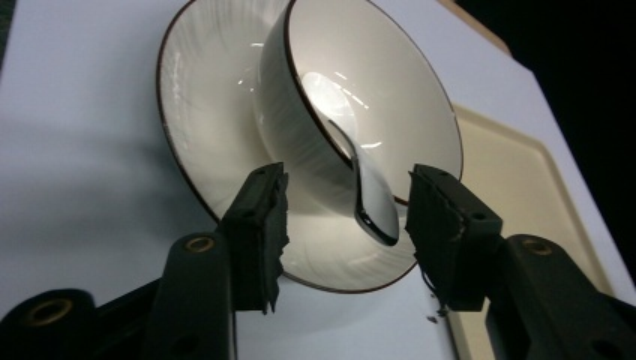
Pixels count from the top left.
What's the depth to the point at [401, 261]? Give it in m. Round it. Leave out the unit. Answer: 0.18
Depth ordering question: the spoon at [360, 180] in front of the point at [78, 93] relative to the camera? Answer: Yes
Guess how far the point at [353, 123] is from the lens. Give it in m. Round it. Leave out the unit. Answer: 0.19
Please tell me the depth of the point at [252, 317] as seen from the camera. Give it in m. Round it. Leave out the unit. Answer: 0.14
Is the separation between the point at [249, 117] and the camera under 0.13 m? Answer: No
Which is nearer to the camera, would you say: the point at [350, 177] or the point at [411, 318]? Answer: point at [350, 177]
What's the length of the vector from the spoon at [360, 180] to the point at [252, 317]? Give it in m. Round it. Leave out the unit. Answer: 0.09
